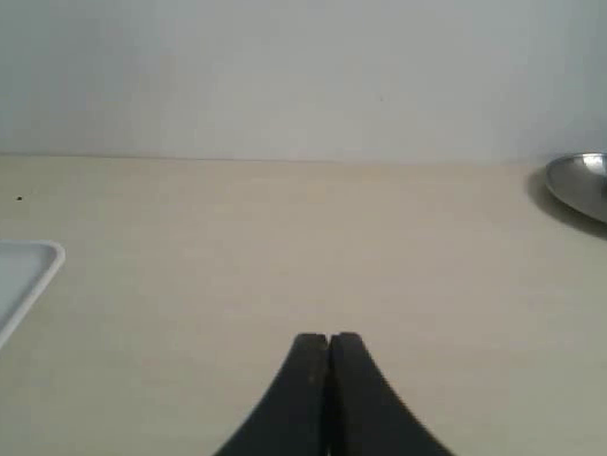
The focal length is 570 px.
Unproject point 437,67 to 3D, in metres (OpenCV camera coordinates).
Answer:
(0.149, -0.179, 0.626)

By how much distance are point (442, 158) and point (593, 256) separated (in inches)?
8.93

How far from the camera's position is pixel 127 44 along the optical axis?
0.615 m

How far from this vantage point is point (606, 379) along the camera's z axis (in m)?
0.387

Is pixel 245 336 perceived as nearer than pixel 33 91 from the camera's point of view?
Yes

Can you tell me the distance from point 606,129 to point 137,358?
1.929 feet

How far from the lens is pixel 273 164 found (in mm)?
684

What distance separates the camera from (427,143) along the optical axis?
680mm

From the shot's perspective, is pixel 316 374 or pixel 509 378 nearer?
pixel 316 374

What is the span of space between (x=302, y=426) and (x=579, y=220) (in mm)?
575

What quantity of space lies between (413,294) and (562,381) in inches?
5.02

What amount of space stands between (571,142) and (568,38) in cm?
13.1

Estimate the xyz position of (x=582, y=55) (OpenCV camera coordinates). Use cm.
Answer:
(30.8, -19.0, 61.8)

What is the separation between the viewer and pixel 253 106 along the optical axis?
2.147 feet

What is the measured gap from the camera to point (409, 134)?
0.673 metres

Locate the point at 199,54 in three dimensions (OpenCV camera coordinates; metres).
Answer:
(-0.113, -0.189, 0.621)

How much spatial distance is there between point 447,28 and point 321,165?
20.9 centimetres

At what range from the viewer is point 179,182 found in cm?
63.5

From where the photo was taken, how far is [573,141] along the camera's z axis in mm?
680

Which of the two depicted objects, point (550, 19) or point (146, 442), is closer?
point (146, 442)

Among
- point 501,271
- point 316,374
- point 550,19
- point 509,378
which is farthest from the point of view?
point 550,19

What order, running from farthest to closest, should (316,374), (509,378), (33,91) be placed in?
1. (33,91)
2. (509,378)
3. (316,374)

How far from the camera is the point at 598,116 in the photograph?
0.662 meters
